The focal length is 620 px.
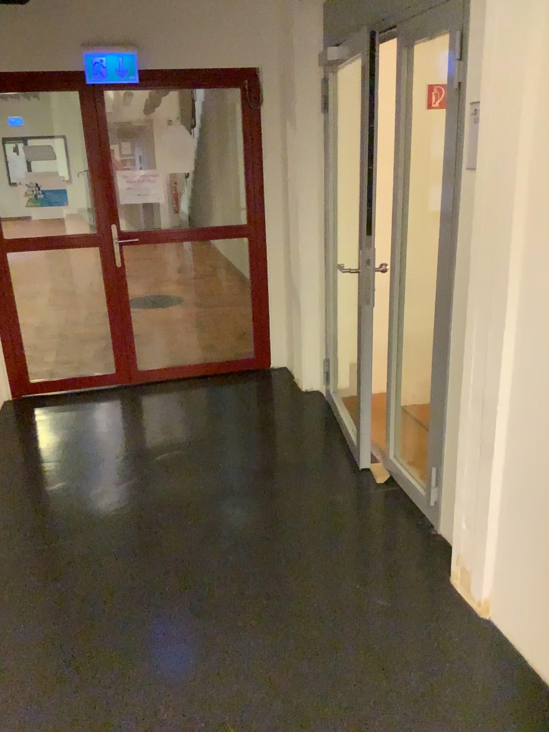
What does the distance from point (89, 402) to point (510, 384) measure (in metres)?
3.12

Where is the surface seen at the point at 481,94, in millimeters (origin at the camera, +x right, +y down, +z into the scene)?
(628, -822, 1874)

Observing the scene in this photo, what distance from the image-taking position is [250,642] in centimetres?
213

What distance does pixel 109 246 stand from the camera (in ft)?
13.8

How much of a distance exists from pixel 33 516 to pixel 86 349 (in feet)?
5.97

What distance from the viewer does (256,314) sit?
4582mm

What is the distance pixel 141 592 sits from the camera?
2.38 meters

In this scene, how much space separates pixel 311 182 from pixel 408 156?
3.81ft

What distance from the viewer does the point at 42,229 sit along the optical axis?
161 inches

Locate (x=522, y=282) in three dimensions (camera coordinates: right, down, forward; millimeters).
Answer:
(697, -235, 1742)

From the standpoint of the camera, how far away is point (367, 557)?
2544 mm

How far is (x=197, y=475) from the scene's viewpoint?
3.26 m

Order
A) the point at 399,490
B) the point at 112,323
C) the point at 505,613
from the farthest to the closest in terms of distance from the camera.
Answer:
the point at 112,323 > the point at 399,490 > the point at 505,613

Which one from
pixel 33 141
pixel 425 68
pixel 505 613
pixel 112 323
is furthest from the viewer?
pixel 112 323

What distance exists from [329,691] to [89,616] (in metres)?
0.92

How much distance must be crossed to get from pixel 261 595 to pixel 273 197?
2837 mm

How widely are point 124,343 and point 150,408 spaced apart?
1.96 ft

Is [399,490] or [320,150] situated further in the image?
[320,150]

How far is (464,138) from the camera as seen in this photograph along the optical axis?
82.7 inches

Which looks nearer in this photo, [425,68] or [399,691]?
[399,691]

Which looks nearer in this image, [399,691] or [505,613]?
[399,691]

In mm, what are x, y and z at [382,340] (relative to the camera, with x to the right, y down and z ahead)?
(523, -123, 3021)

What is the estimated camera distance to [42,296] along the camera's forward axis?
4325mm
